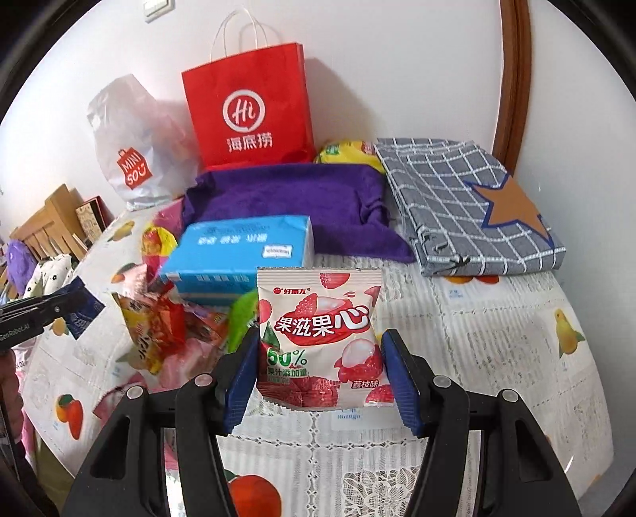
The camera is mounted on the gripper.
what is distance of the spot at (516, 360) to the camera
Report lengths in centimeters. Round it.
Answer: The camera is 17 cm from the spot at (516, 360).
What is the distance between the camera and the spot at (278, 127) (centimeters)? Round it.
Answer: I'd estimate 38 cm.
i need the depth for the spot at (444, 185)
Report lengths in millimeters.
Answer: Close to 361 mm.
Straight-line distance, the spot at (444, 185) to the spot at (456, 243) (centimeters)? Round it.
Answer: That's roughly 17 cm.
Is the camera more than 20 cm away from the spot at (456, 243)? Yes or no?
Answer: yes
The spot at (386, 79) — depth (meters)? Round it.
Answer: Close to 0.38 m.
